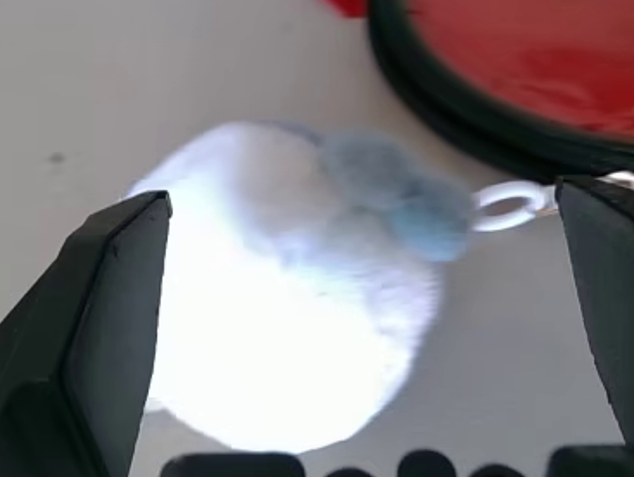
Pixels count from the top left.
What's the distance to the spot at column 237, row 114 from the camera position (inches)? approximately 10.6 inches
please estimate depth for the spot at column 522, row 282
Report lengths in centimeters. approximately 23.0 centimeters
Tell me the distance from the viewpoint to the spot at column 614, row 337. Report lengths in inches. approximately 4.0 inches
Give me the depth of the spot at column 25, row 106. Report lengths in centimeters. approximately 27.7 centimeters
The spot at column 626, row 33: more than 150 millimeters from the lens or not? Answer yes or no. yes
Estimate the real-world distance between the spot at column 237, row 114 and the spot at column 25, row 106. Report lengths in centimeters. approximately 8.9 centimeters
